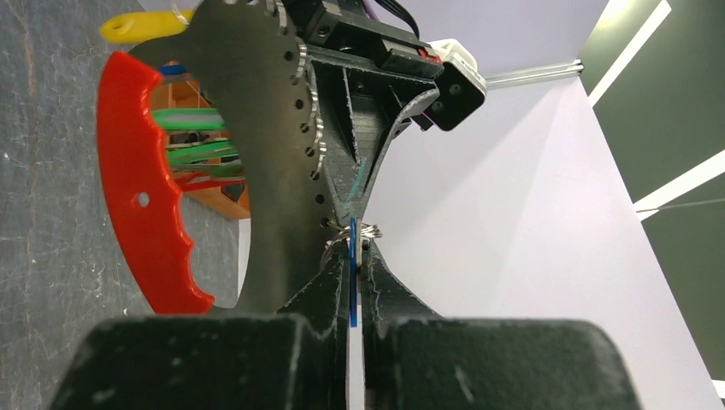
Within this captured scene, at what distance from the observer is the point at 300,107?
0.158 meters

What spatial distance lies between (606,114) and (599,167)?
2170 mm

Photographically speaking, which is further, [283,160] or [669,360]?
[669,360]

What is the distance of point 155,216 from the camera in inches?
5.87

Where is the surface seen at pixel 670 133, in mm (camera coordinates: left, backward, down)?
(-1831, -2162, -430)

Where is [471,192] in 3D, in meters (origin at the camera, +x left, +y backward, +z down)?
(-0.270, -0.900, -0.033)

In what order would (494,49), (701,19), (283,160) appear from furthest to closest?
(701,19) → (494,49) → (283,160)

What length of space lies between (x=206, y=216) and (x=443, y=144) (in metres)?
0.594

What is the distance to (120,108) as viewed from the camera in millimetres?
143

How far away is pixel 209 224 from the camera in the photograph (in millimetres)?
743

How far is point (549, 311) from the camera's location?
30.71 inches

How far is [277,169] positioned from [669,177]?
2794mm

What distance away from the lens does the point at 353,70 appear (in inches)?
7.20

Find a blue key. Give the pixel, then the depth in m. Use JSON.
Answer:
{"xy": [353, 272], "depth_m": 0.113}

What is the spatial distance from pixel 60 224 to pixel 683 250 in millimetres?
2829

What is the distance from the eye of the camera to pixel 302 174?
157 millimetres

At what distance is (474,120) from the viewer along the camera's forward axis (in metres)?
0.971
